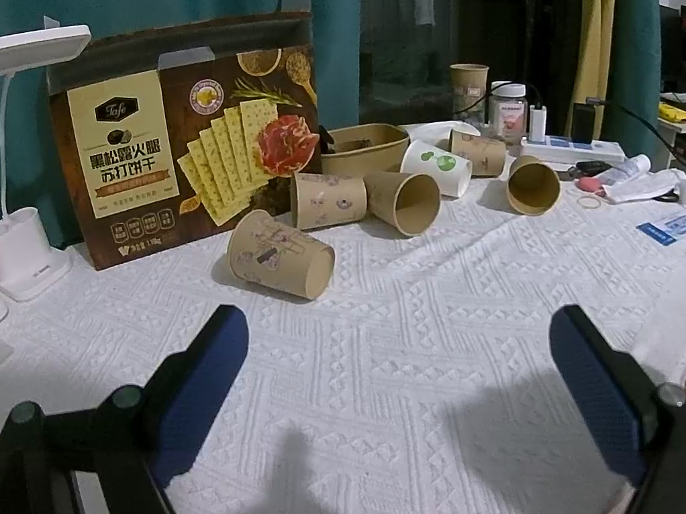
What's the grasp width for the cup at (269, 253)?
6.0 centimetres

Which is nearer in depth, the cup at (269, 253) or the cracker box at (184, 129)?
the cup

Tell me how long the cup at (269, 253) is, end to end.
10.3 centimetres

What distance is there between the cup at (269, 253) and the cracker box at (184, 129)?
19.2 centimetres

